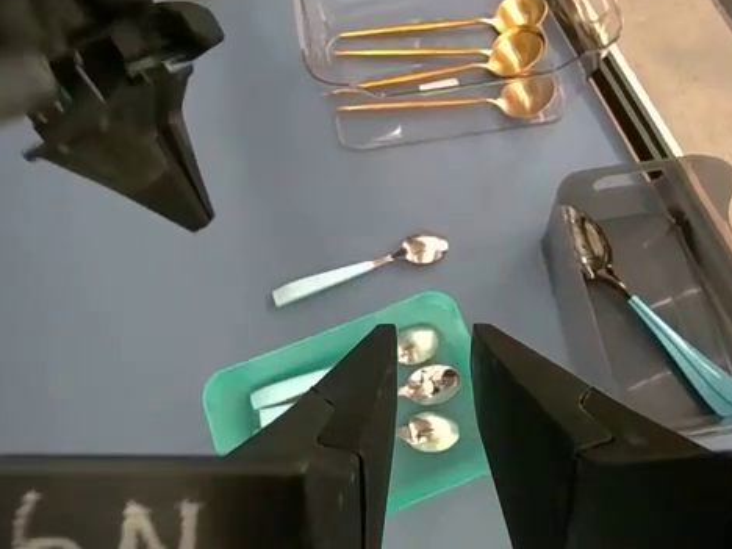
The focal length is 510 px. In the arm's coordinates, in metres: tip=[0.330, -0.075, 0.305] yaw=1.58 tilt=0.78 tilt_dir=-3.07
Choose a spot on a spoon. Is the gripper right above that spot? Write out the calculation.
Spoon: pixel (424, 249)
Where the gripper would land: (433, 448)
Error right in the picture ≈ -0.005 m
Error up in the picture ≈ 0.162 m
Picture right, in the arm's axes = (cos(yaw), sin(yaw)) = (cos(1.58), sin(1.58)) = (-0.009, 1.000)
Picture up, in the arm's axes = (-sin(yaw), cos(yaw)) = (-1.000, -0.009)
Move = error right × picture right + error up × picture up = -0.005 × (-0.009, 1.000) + 0.162 × (-1.000, -0.009) = (-0.162, -0.006) m
New position = tip + move = (0.330, -0.075) + (-0.162, -0.006) = (0.168, -0.081) m
Distance to move = √((-0.162)² + (-0.006)²) = 0.162 m
Lined up (within 0.02 m)? 0.162 ≥ 0.02, so no
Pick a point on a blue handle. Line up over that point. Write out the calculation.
Blue handle: pixel (720, 390)
Where the gripper would land: (433, 448)
Error right in the picture ≈ 0.217 m
Error up in the picture ≈ 0.041 m
Picture right, in the arm's axes = (cos(yaw), sin(yaw)) = (cos(1.58), sin(1.58)) = (-0.009, 1.000)
Picture up, in the arm's axes = (-sin(yaw), cos(yaw)) = (-1.000, -0.009)
Move = error right × picture right + error up × picture up = 0.217 × (-0.009, 1.000) + 0.041 × (-1.000, -0.009) = (-0.043, 0.217) m
New position = tip + move = (0.330, -0.075) + (-0.043, 0.217) = (0.287, 0.142) m
Distance to move = √((-0.043)² + 0.217²) = 0.221 m
Lined up already (within 0.02 m)? 0.221 ≥ 0.02, so no
